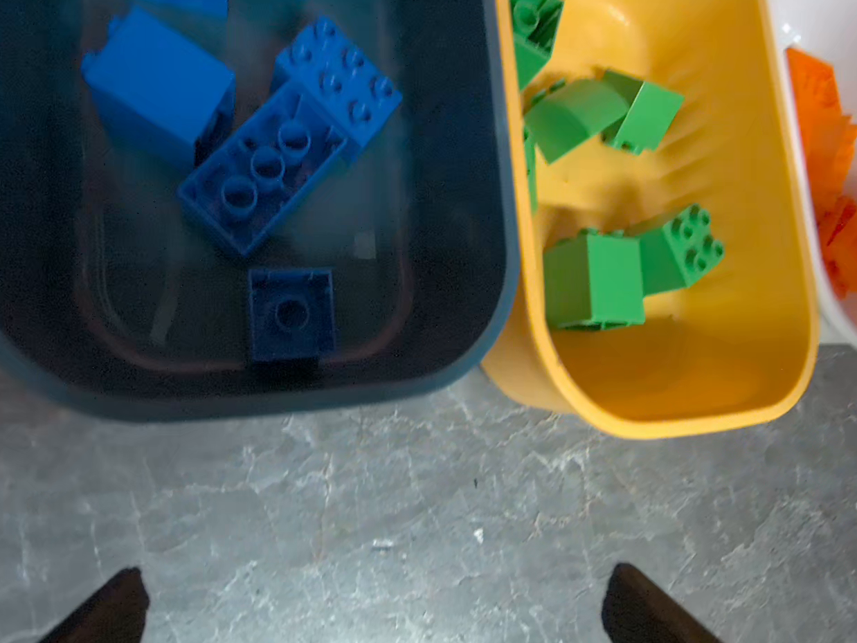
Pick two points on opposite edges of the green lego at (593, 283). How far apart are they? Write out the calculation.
Actual size ~ 4.4 cm
Endpoints: (590, 229), (596, 329)
Apparent size = sqrt((596 - 590)**2 + (329 - 229)**2) = 100 px
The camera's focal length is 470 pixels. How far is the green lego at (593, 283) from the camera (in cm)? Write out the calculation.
Distance from the camera = focal length * actual size / apparent size = 470 * 4.4 / 100 = 20.7 cm
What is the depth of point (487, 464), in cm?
22.5
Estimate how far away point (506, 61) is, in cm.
17.2
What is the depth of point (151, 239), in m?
0.183
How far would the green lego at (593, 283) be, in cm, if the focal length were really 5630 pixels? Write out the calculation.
Distance from the camera = focal length * actual size / apparent size = 5630 * 4.4 / 100 = 247.7 cm
